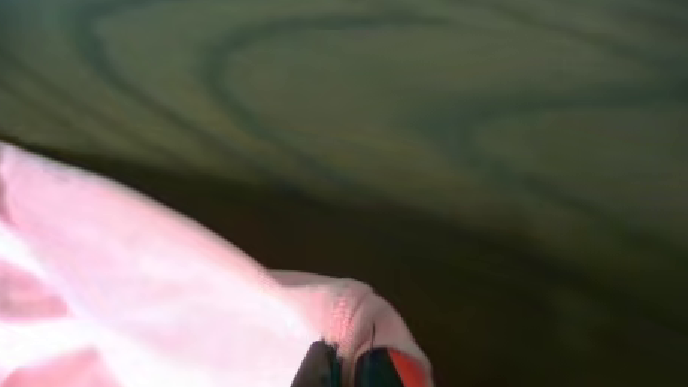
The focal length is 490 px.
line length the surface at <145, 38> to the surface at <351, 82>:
11.0 cm
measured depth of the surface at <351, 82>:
19.0 cm
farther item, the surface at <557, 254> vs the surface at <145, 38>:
the surface at <145, 38>
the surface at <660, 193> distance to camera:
14.5 cm
